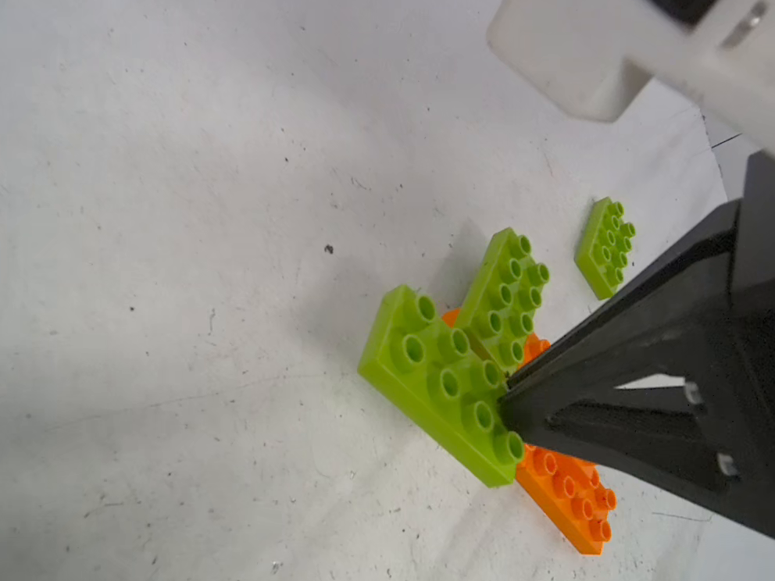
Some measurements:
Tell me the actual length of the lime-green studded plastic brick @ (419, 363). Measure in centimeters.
~6.3 cm
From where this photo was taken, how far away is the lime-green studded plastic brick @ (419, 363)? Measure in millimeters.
~161 mm
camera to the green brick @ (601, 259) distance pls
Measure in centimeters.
~31.4 cm
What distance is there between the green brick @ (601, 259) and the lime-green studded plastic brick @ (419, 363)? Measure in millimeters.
~211 mm
